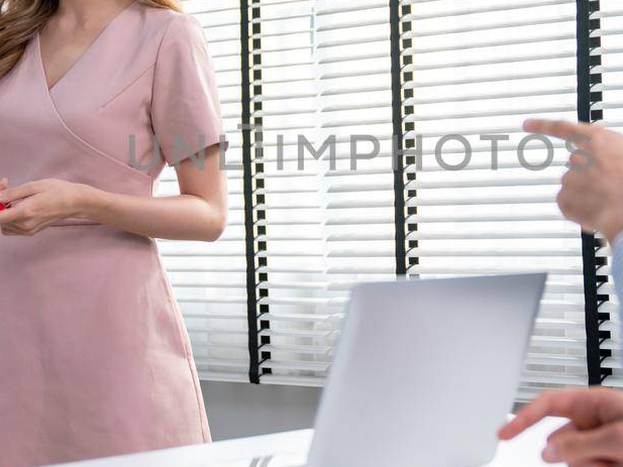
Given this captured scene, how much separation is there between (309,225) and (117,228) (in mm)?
1157

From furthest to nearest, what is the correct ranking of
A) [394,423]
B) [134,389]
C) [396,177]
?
[396,177]
[134,389]
[394,423]

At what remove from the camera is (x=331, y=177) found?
3215mm

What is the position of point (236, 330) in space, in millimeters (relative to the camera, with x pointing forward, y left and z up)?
(3409, 179, -232)

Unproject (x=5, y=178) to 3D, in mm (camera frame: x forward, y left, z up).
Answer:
(2203, 476, 87)

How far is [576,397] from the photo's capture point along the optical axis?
127 centimetres

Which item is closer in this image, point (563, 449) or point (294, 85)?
point (563, 449)

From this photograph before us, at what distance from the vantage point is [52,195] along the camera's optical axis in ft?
6.60

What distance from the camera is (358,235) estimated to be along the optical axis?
10.4ft

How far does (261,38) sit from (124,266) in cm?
131

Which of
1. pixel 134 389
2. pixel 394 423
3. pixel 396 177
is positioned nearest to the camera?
pixel 394 423

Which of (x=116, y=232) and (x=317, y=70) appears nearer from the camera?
(x=116, y=232)

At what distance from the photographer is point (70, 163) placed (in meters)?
2.16

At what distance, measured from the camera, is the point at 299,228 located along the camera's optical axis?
3293 millimetres

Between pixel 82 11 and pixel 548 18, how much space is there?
1.03 meters

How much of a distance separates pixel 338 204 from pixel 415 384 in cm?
196

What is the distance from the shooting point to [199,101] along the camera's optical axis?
2.17 meters

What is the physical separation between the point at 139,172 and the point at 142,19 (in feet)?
0.83

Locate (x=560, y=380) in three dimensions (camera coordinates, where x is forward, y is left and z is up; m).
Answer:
(2.87, -0.51, -0.30)

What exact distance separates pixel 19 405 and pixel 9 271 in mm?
204

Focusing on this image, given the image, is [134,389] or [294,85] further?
[294,85]

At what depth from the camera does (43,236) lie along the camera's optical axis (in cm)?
218

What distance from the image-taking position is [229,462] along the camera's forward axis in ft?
4.80
